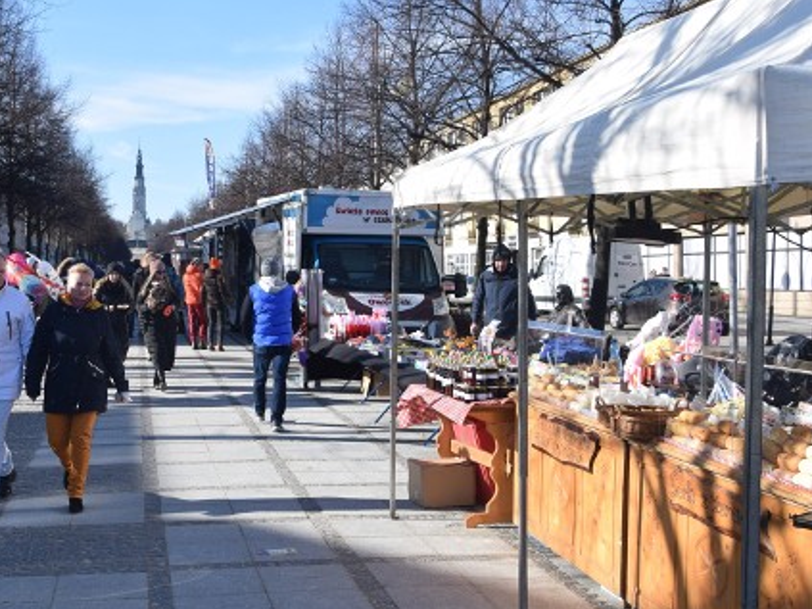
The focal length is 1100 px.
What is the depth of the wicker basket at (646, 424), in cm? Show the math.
Endpoints: (612, 416), (671, 416)
True size ≈ 28.0 cm
Apparent size = 671 - 612 = 59 px
Depth = focal length × true size / apparent size = 1100 × 28.0 / 59 = 522.0 cm
